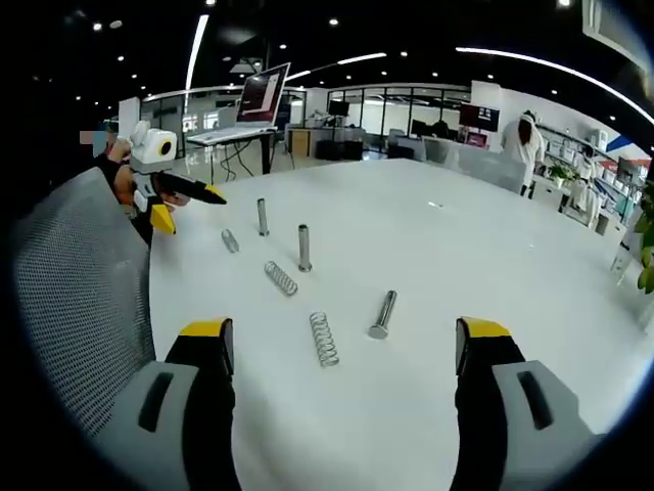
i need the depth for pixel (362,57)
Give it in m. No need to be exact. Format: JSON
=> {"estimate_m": 3.70}
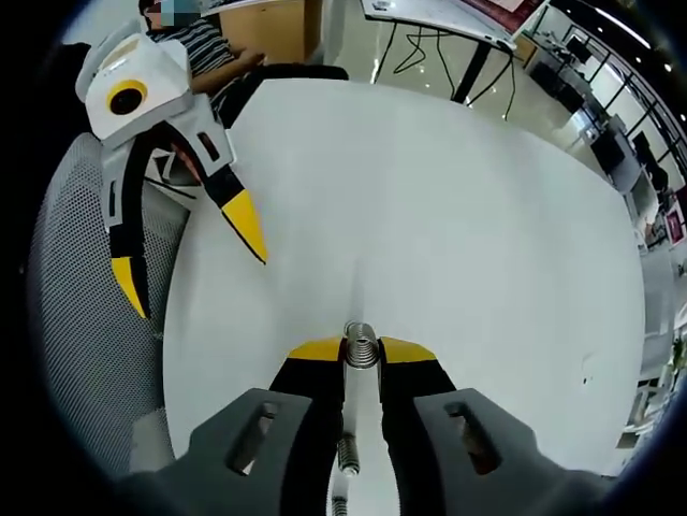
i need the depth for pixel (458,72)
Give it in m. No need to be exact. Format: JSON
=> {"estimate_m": 1.58}
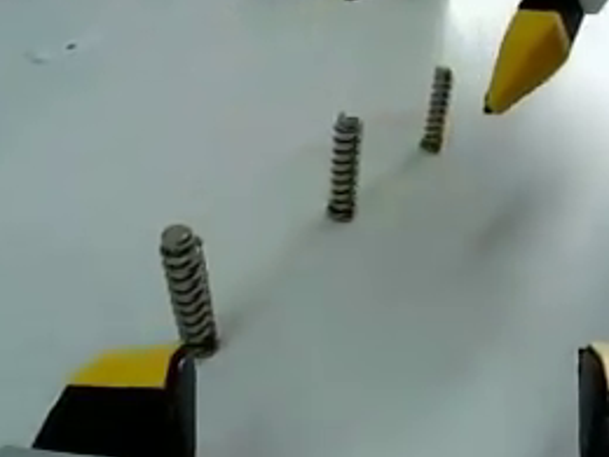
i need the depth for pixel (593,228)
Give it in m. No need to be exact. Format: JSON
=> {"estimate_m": 0.26}
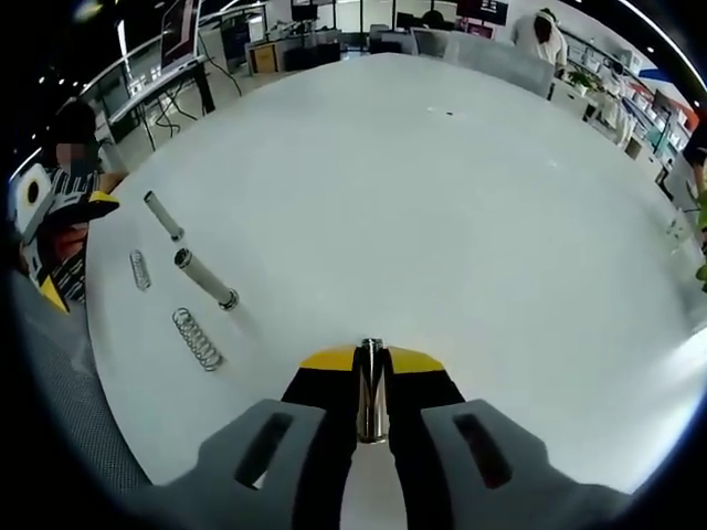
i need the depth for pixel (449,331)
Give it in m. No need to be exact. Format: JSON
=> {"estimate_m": 0.14}
